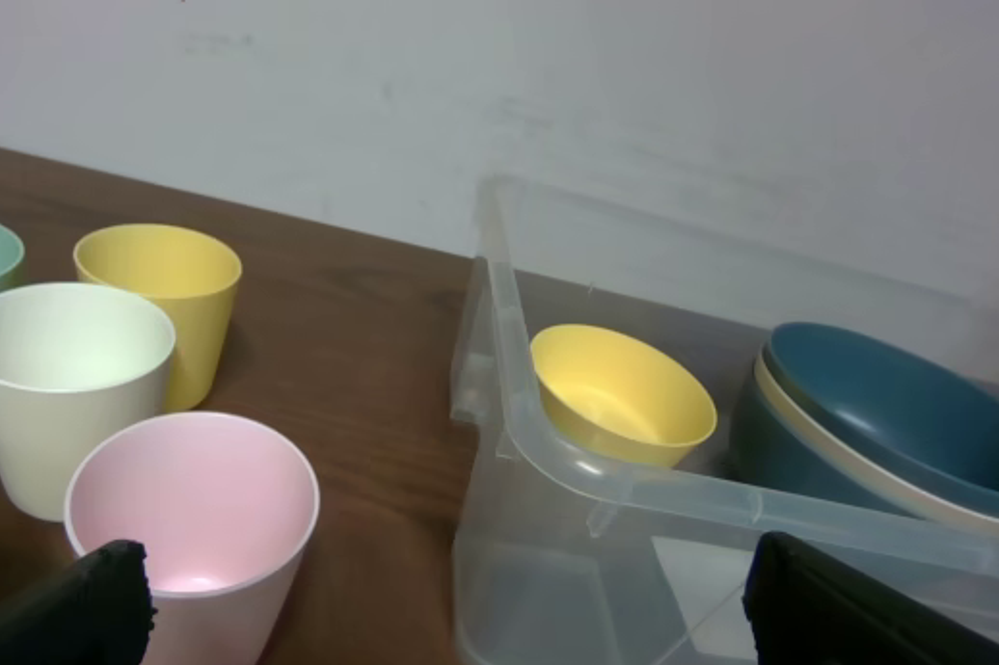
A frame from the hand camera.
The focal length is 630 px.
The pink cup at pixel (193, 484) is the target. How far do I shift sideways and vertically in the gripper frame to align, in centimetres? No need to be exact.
Left by 9 cm, down by 8 cm.

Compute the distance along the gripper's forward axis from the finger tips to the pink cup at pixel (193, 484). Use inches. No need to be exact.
5 in.

